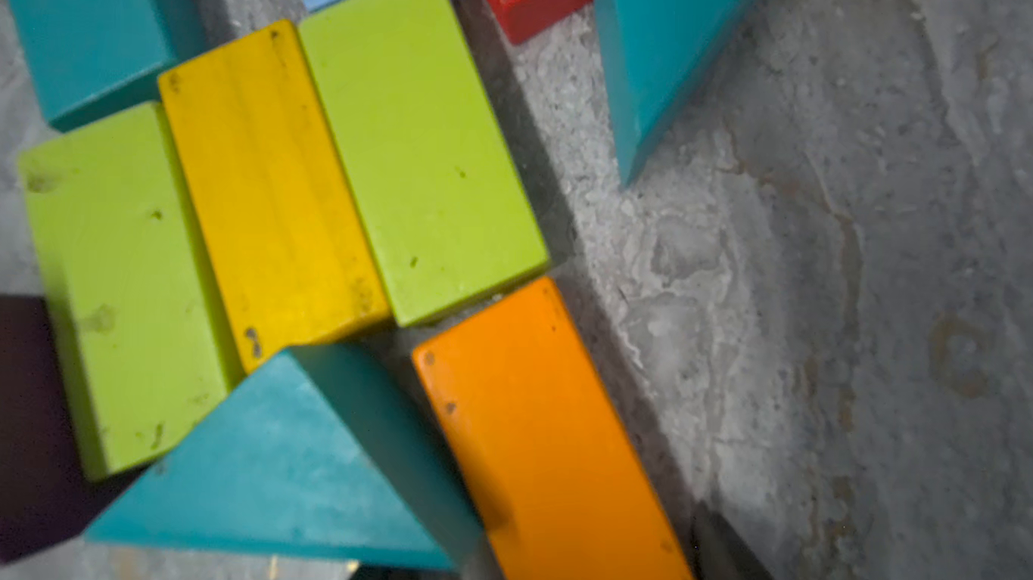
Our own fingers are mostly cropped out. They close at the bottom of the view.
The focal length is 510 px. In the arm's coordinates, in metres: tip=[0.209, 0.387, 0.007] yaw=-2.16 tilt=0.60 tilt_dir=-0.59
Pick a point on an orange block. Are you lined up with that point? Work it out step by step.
Orange block: at (546, 467)
Where the gripper would land if it went straight down: (562, 547)
Error right in the picture ≈ -0.003 m
Error up in the picture ≈ 0.016 m
Picture right, in the arm's axes = (cos(yaw), sin(yaw)) = (cos(-2.16), sin(-2.16)) = (-0.556, -0.831)
Picture up, in the arm's axes = (-sin(yaw), cos(yaw)) = (0.831, -0.556)
Move = error right × picture right + error up × picture up = -0.003 × (-0.556, -0.831) + 0.016 × (0.831, -0.556) = (0.015, -0.006) m
Goal = tip + move = (0.209, 0.387) + (0.015, -0.006) = (0.224, 0.381) m
Length of the move = √(0.015² + (-0.006)²) = 0.016 m
Lined up (within 0.02 m)? 0.016 < 0.02, so yes
